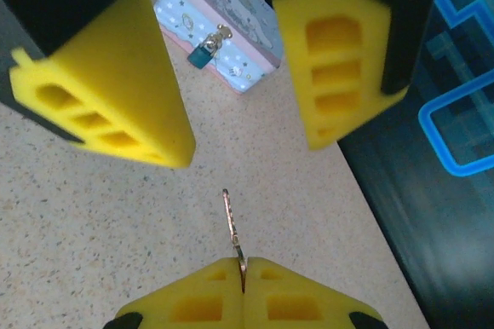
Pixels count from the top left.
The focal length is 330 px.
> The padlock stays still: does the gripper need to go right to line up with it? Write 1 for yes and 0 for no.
0
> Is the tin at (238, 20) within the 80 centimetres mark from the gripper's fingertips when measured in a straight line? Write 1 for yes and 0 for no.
1
